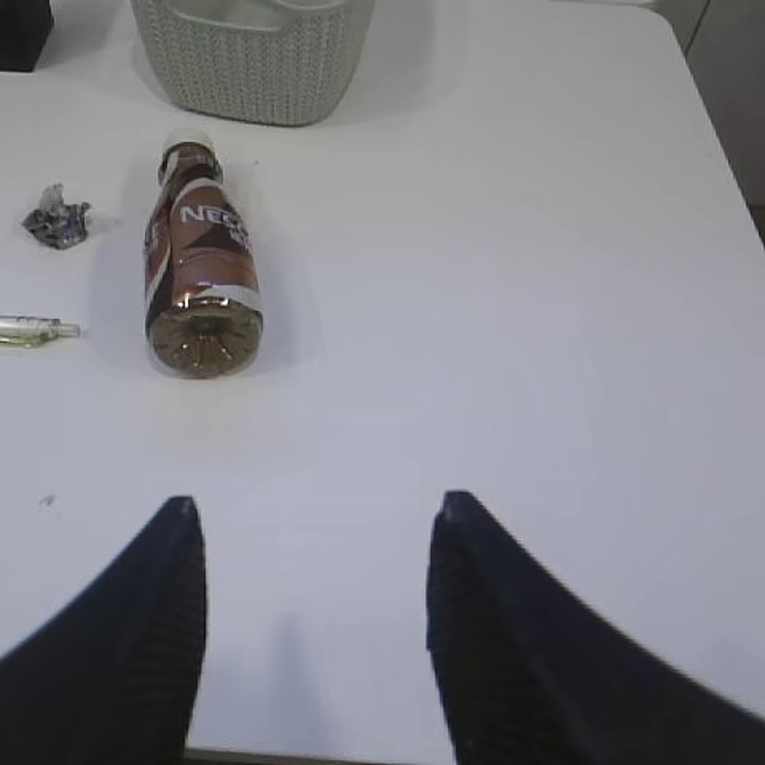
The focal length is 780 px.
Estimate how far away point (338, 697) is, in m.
0.314
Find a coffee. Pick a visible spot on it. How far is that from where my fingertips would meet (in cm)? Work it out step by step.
Where the fingertips would meet: pixel (314, 516), depth ≈ 12.1 cm
Coffee: pixel (200, 260), depth ≈ 37.8 cm
Forward = object depth − fingertip depth = 37.8 − 12.1 = 25.7 cm
Right of the fingertips ≈ -5.8 cm
Down from the fingertips ≈ -7.0 cm
Total distance = √(forward² + right² + down²) = √(25.7² + (-5.8)² + (-7.0)²) = 27.3 cm
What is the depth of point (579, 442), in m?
0.393
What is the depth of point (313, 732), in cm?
30.6
